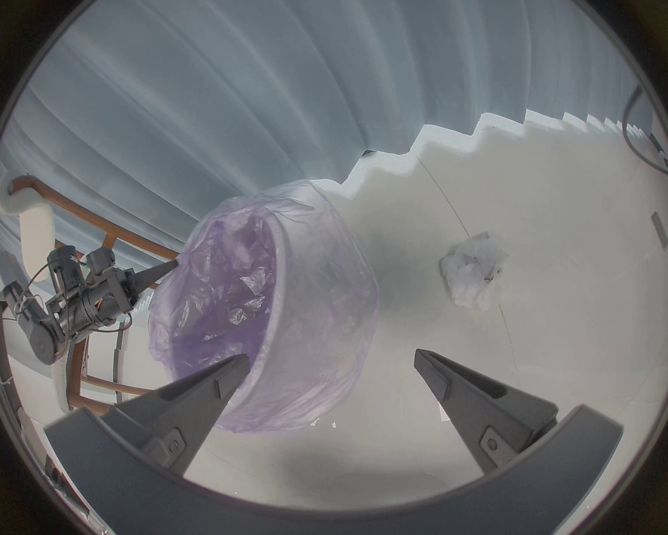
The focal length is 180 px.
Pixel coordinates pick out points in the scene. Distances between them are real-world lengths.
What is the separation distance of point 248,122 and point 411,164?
420 millimetres

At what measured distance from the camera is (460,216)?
1.021 ft

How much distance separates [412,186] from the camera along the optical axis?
38.8cm

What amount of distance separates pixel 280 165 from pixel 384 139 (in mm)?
280

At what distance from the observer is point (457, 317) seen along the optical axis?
0.840 feet

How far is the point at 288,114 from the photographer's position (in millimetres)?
293

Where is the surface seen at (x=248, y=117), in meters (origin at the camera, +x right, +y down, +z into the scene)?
(-0.193, -0.345, 0.315)

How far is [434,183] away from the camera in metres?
0.36

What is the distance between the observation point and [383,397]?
0.26 m

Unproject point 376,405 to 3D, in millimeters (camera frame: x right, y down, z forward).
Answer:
(75, 232, 254)

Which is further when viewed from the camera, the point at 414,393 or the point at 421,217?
the point at 421,217

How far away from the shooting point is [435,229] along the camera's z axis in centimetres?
32.8

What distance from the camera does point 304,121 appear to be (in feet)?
0.97

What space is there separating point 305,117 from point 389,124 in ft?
0.64

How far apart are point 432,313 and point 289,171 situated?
488mm

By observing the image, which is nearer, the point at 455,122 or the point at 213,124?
the point at 213,124

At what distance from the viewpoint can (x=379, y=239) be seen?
1.228ft

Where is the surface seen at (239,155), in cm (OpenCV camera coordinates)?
(-22.0, -26.7, 35.5)

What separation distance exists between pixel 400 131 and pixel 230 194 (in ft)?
1.68

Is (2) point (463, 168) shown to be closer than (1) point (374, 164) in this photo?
Yes

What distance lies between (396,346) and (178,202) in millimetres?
626
